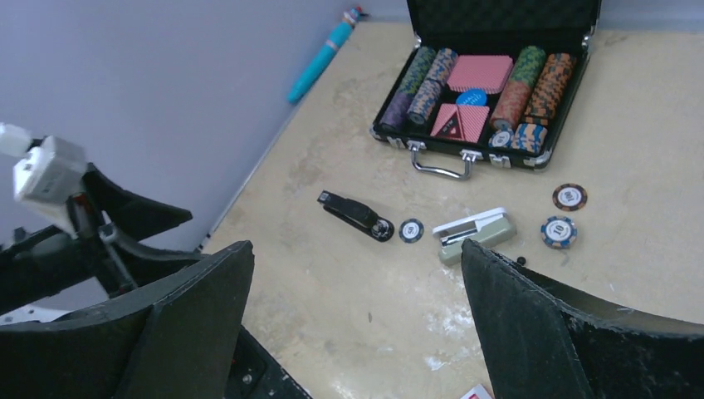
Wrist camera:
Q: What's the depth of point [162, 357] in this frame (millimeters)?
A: Its depth is about 79 mm.
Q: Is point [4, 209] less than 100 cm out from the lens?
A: Yes.
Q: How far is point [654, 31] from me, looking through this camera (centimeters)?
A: The camera is 51.0 cm from point [654, 31].
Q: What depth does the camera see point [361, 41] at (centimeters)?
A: 83.7 cm or so.
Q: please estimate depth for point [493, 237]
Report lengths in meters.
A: About 0.469 m from the camera.
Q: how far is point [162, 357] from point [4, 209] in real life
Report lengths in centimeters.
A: Just about 71.9 cm.
